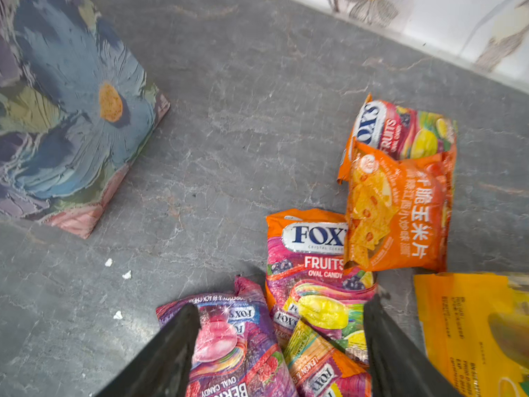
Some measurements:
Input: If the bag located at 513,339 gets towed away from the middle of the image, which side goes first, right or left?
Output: right
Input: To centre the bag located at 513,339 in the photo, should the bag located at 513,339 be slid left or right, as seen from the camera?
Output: left
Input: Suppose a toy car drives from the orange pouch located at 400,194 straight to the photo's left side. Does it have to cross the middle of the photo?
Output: yes
